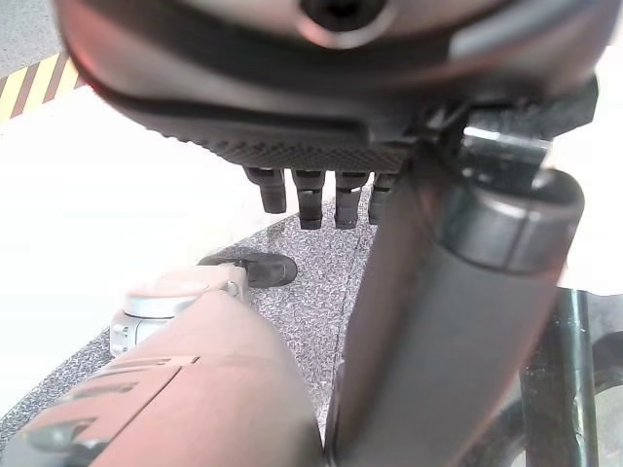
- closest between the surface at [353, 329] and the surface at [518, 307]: The surface at [518, 307]
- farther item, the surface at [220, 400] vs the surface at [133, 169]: The surface at [133, 169]
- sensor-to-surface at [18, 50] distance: 562 millimetres
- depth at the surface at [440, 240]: 61 millimetres
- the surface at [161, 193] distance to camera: 603 millimetres
